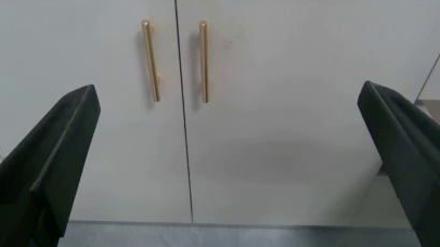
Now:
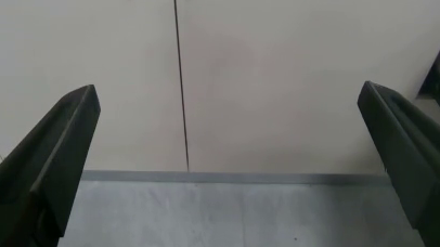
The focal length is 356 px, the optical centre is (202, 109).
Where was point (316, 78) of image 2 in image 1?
[296, 161]
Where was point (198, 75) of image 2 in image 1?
[201, 159]
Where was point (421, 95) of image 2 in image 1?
[381, 172]
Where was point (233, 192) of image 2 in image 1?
[230, 235]
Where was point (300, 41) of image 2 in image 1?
[282, 138]
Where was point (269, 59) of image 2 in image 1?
[258, 149]
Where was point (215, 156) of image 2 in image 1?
[214, 212]
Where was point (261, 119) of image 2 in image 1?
[253, 187]
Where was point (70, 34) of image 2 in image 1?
[101, 133]
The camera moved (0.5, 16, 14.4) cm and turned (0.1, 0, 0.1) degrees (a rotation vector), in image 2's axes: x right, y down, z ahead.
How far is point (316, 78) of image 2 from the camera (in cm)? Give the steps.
In image 1: (296, 161)
Lens distortion: small
Without the rotation = (296, 161) rotated by (-0.1, 0, -0.1) degrees = (296, 161)
Parallax in y = 161 - 78 = 83 px
Pixels from centre = 161 - 109 = 52 px
Depth = (focal length * move down - pixels from centre * move ahead) / parallax = (356 * 16 - 52 * 14.4) / 83 = (5696 - 748.8) / 83 = 4947.2 / 83 = 59.6 cm
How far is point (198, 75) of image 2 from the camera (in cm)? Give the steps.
In image 1: (201, 159)
Lens distortion: small
Without the rotation = (201, 159) rotated by (-0.1, 0, -0.1) degrees = (201, 160)
Parallax in y = 160 - 75 = 85 px
Pixels from centre = 160 - 109 = 51 px
Depth = (focal length * move down - pixels from centre * move ahead) / parallax = (356 * 16 - 51 * 14.4) / 85 = (5696 - 734.4) / 85 = 4961.6 / 85 = 58.4 cm
